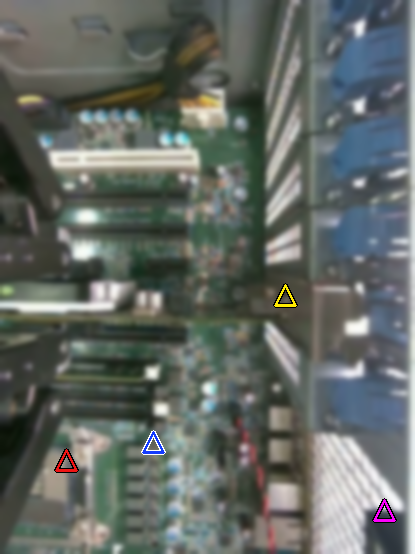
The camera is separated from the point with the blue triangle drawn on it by twenty-one centimetres.
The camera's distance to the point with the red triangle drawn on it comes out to twenty-one centimetres.
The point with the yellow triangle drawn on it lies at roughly thirteen centimetres from the camera.
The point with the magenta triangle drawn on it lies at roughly eight centimetres from the camera.
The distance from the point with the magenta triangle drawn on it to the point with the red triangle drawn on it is nineteen centimetres.
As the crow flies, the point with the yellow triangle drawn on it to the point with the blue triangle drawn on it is fourteen centimetres.
